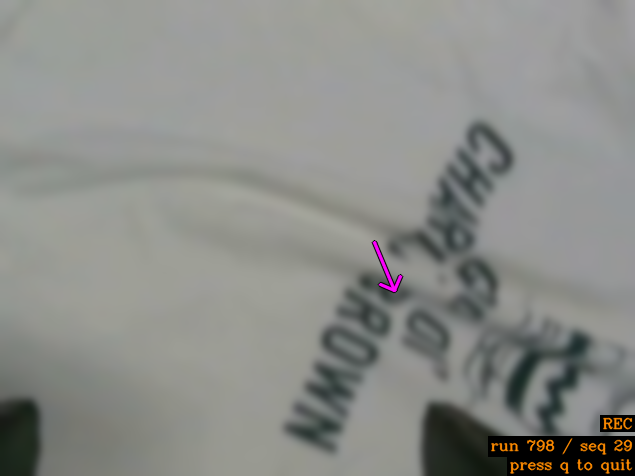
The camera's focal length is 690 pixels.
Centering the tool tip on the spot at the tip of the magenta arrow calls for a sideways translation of 71 mm right.
